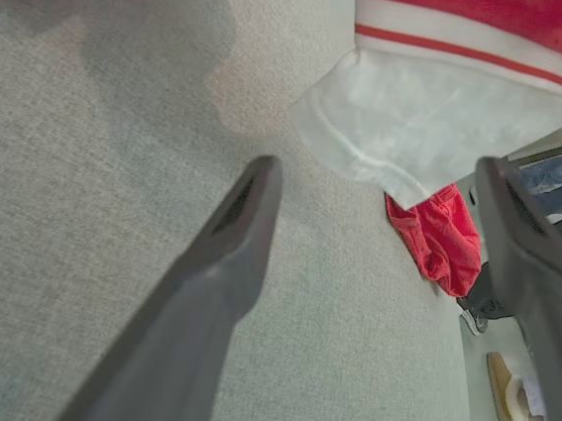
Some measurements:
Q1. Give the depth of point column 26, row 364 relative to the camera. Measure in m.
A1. 0.162 metres

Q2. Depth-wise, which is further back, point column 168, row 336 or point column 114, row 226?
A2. point column 114, row 226

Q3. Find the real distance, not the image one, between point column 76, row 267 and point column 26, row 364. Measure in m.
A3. 0.031 metres

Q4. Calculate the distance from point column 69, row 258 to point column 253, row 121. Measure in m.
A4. 0.126 metres

